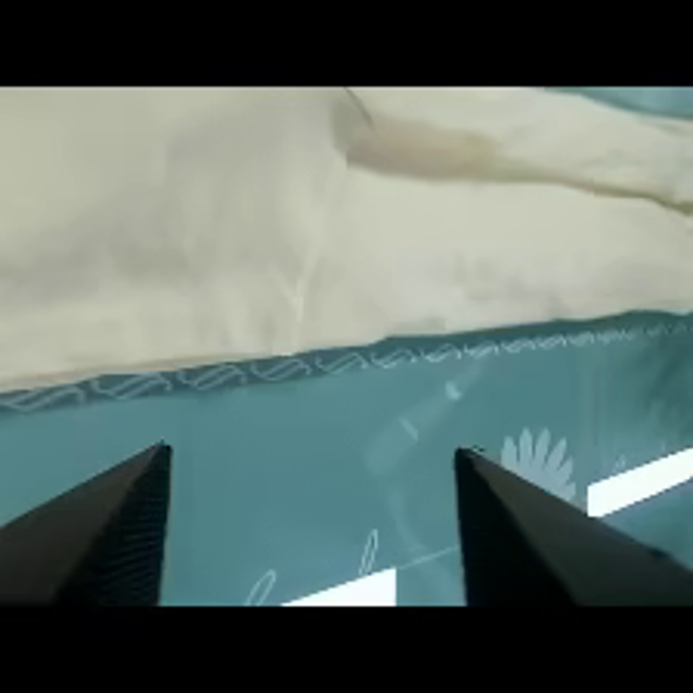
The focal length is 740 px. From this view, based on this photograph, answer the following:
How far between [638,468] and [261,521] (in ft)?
1.152

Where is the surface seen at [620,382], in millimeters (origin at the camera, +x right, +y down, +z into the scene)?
(209, 17, 523)

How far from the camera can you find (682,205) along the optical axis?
561mm

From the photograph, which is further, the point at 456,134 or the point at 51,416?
the point at 456,134

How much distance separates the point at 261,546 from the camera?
1.066ft

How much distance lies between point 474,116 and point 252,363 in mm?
189

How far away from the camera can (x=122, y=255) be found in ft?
0.889

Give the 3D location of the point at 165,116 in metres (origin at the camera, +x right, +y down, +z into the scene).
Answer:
(-0.059, -0.091, 0.278)

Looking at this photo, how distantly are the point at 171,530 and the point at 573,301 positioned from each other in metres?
0.302

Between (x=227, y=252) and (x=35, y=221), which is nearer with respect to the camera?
(x=35, y=221)

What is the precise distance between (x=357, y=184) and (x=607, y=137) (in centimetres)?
22.7

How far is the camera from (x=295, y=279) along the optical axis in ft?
1.064

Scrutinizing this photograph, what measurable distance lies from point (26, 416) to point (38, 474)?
21mm

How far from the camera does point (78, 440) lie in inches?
10.49

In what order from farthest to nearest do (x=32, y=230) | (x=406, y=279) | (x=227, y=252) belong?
1. (x=406, y=279)
2. (x=227, y=252)
3. (x=32, y=230)

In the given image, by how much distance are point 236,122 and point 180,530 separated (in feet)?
0.543

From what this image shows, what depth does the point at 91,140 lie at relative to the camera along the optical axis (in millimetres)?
260

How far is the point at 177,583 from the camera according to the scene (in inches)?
11.75

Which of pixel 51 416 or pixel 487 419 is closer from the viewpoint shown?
pixel 51 416

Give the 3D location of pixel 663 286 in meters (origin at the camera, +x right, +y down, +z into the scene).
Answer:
(0.253, -0.054, 0.552)

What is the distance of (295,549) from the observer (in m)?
0.338

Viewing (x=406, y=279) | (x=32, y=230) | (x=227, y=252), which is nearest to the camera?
(x=32, y=230)

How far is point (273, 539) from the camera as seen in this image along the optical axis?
32.9 cm
